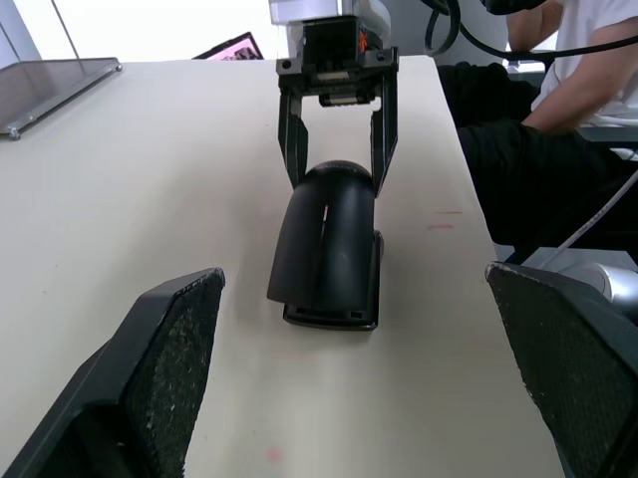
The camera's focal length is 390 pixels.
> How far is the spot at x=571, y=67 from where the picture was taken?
Roughly 847 mm.
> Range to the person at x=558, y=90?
I'd say 825 mm.
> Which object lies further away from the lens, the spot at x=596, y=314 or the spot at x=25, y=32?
The spot at x=25, y=32, by depth.
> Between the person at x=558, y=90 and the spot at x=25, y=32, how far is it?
It comes to 1146 mm.
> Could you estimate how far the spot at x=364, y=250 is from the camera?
Depth: 226 mm.
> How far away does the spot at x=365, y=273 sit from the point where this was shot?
Its depth is about 222 mm.
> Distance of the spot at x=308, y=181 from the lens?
It's 243 mm away.
